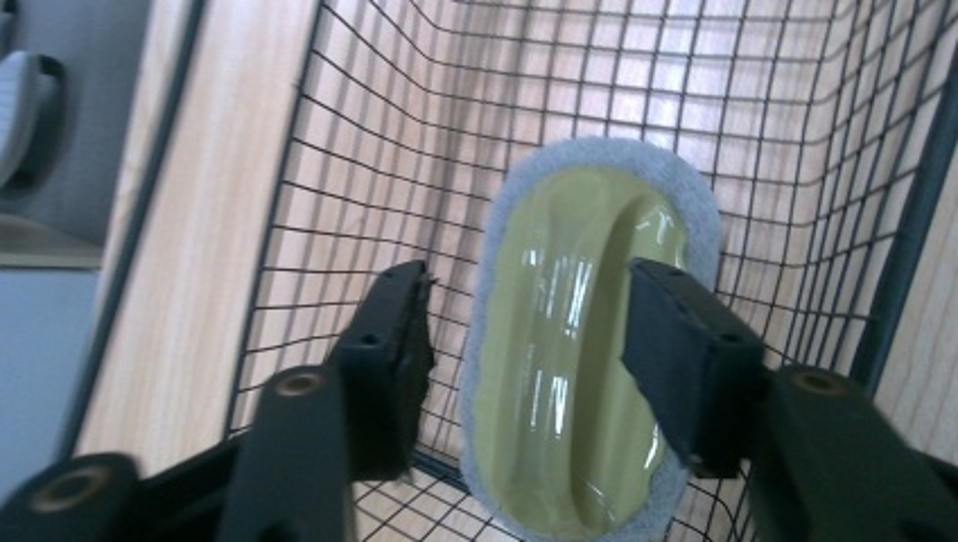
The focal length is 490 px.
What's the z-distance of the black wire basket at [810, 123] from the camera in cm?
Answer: 15.5
